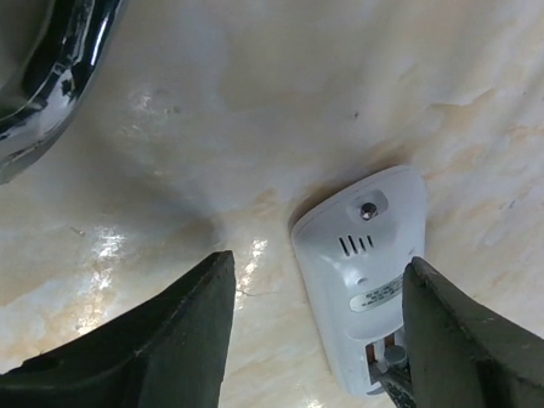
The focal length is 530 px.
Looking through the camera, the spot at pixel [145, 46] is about 103 mm away.
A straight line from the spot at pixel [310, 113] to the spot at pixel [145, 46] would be 47 mm long.
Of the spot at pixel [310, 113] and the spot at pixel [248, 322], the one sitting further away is the spot at pixel [248, 322].
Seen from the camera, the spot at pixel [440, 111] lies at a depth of 158 mm.
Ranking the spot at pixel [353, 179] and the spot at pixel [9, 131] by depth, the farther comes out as the spot at pixel [353, 179].
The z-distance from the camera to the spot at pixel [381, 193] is 156 mm.
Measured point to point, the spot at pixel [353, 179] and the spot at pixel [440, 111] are 34 mm apart.
